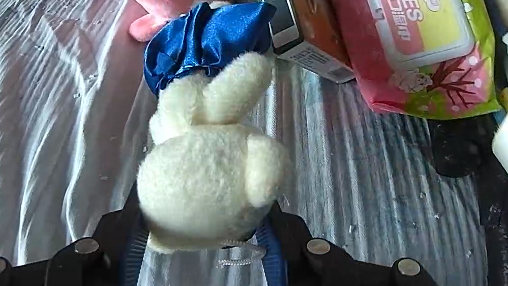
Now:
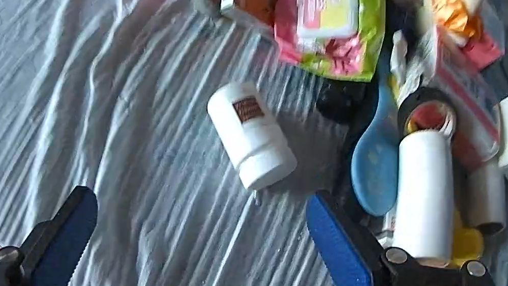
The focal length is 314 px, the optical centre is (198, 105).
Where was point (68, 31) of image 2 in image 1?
[10, 140]
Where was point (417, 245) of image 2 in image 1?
out of view
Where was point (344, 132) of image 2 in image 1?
[470, 186]
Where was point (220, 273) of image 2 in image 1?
out of view
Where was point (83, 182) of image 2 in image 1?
out of view
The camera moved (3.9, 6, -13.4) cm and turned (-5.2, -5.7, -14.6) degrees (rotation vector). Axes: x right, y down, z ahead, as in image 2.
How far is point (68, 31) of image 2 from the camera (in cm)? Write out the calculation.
In image 1: (10, 140)
Lens distortion: too large to triangulate
Estimated depth ≈ 33.1 cm
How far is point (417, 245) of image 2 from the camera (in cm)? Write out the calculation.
In image 1: out of view, so can't triangulate
Estimated depth ≈ 14.6 cm
